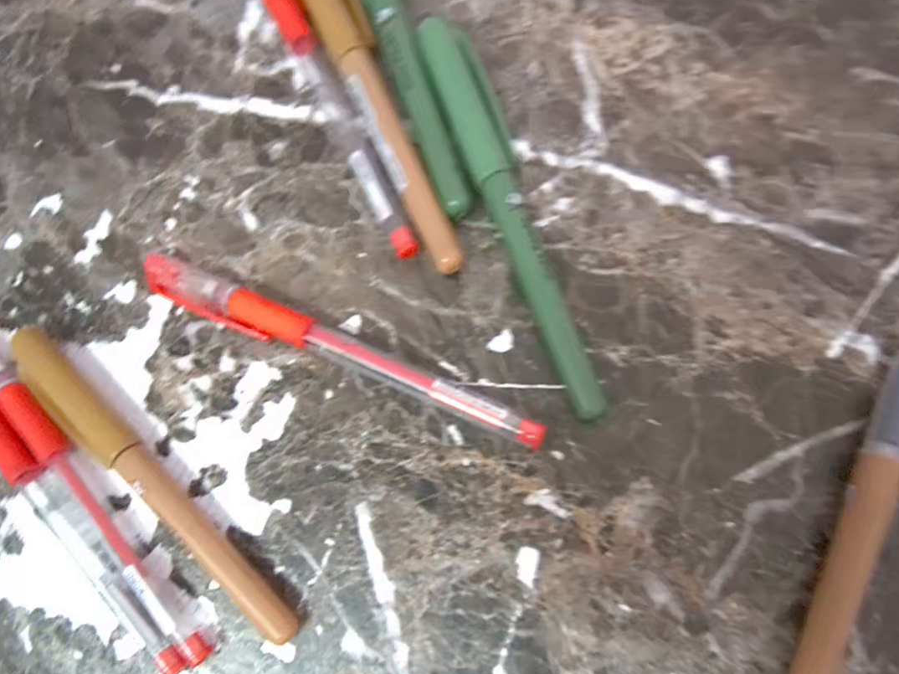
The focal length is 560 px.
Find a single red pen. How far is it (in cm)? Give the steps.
Pixel: (341, 350)
Edges: (145, 270), (544, 435)
Apparent size = √((544 - 145)² + (435 - 270)²) = 432 px
True size ≈ 14.9 cm
Distance = focal length · true size / apparent size = 560 · 14.9 / 432 = 19.3 cm
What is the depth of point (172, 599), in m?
0.19
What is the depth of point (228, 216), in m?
0.21
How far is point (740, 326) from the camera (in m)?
0.18
